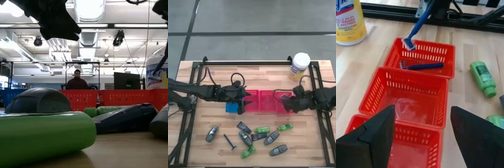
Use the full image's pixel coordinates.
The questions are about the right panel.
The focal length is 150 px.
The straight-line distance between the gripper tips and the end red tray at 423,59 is 327 millimeters.
